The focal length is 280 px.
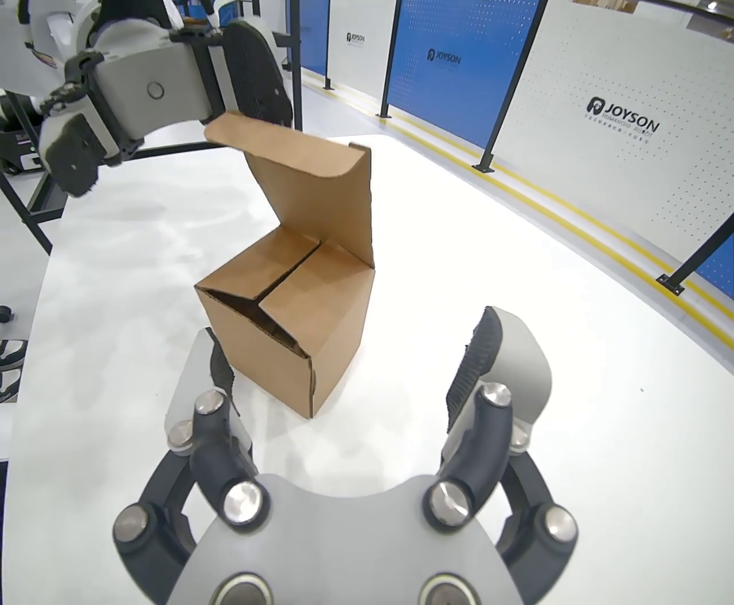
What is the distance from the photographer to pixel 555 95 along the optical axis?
1.612m

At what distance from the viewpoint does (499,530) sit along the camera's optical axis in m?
0.158

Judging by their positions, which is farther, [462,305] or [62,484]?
[462,305]

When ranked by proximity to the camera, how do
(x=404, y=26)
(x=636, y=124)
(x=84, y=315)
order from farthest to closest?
(x=404, y=26), (x=636, y=124), (x=84, y=315)

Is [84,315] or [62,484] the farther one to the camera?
[84,315]

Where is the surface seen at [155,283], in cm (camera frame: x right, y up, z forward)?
(-19.3, 2.2, 26.9)

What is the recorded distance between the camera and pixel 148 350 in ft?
0.722

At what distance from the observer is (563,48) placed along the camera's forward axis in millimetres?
1470

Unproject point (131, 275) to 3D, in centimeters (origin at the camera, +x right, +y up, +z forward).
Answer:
(-22.1, 3.1, 27.4)

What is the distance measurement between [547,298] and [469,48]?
8.449 feet

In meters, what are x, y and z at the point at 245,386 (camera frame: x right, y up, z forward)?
(-0.080, -0.058, 0.206)

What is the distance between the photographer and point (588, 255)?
4.991 feet

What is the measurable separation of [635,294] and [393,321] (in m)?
1.746

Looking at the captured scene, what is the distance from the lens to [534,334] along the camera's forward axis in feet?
0.851

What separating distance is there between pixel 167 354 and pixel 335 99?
3.992 m

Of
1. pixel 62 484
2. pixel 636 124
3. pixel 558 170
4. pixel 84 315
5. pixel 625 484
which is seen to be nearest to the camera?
pixel 62 484

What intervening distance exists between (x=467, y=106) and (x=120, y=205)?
101.63 inches

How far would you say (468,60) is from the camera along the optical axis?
195.3 centimetres

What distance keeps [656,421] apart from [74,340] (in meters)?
0.472

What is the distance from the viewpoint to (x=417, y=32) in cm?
219.2

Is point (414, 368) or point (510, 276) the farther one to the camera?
point (510, 276)

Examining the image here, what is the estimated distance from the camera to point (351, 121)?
8.894 feet

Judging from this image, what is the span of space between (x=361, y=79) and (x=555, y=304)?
12.205 feet
